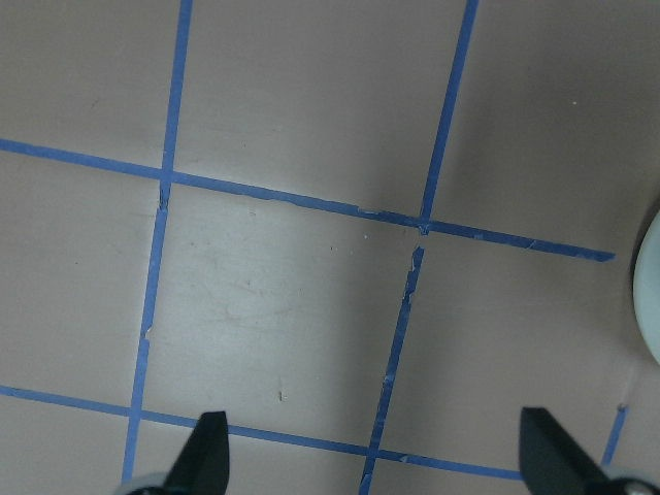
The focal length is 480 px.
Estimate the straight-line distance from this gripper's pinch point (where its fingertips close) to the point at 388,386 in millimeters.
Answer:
321

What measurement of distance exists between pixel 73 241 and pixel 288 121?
8.91 inches

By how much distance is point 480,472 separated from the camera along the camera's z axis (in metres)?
0.488

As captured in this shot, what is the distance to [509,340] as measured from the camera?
0.462 m

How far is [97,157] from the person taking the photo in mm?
426

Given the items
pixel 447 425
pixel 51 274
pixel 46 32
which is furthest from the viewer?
pixel 447 425

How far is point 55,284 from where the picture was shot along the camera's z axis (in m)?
0.447

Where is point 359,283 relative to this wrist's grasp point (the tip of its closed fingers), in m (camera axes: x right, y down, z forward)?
(0.013, -0.026, 0.290)

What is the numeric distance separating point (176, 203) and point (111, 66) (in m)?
0.128

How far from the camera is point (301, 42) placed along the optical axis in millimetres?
411

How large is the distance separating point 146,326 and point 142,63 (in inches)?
9.38

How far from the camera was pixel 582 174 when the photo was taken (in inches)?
17.07

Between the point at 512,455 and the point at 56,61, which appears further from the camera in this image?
the point at 512,455

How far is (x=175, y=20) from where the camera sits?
406mm

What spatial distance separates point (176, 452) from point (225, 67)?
373mm

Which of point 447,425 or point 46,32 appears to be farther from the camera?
point 447,425

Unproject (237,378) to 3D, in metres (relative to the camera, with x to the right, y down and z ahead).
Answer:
(-0.093, 0.126, 0.466)

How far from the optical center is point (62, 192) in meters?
0.432

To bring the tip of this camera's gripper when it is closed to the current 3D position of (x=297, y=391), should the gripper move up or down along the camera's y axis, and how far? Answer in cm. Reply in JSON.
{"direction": "down", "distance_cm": 8.2}

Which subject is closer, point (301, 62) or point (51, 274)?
point (301, 62)

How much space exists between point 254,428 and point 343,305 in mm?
155

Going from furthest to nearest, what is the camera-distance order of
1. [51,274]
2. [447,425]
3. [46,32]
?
[447,425] > [51,274] > [46,32]

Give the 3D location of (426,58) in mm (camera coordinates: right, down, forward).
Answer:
(81, -166, 414)

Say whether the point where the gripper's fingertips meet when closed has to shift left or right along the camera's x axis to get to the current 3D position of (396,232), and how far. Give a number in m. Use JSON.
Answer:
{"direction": "right", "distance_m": 0.046}

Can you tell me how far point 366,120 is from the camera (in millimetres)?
423

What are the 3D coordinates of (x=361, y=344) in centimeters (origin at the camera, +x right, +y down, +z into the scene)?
(2.8, 9.2, 46.1)

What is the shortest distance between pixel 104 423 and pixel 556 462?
468 millimetres
